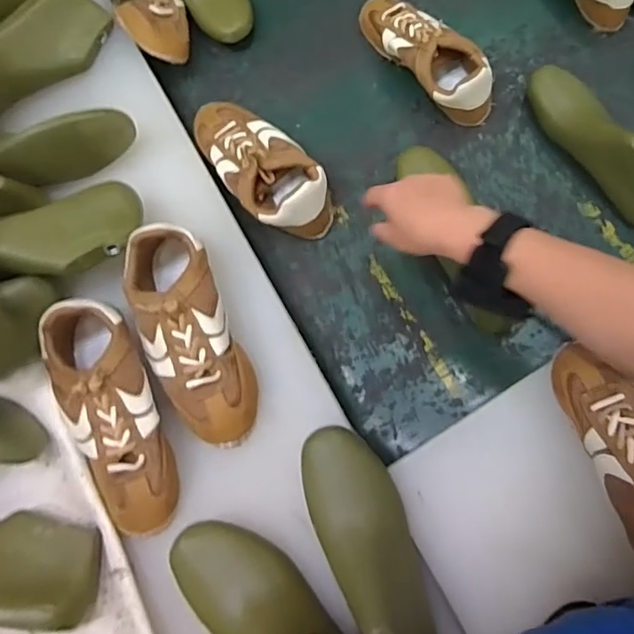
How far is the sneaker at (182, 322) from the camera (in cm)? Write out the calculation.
Opposite edges: (143, 226), (233, 445)
Physical span parallel to the image plane: about 24.0 cm
Span in pixels = sqrt((233 - 143)^2 + (445 - 226)^2) = 237 px
Focal length: about 550 px
Distance = focal length * physical span / span in pixels = 550 * 24.0 / 237 = 55.7 cm
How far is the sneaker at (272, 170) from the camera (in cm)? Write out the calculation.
Opposite edges: (199, 108), (328, 232)
Physical span parallel to the image plane: about 21.5 cm
Span in pixels = sqrt((328 - 199)^2 + (232 - 108)^2) = 179 px
Distance = focal length * physical span / span in pixels = 550 * 21.5 / 179 = 66.1 cm
